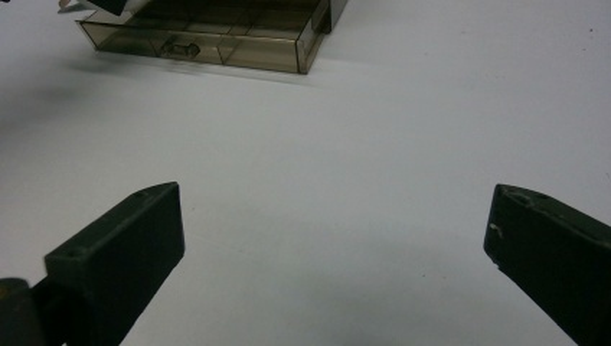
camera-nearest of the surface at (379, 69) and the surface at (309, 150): The surface at (309, 150)
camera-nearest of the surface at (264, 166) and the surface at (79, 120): The surface at (264, 166)
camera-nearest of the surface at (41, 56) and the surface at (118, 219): The surface at (118, 219)
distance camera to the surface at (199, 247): 0.17 m
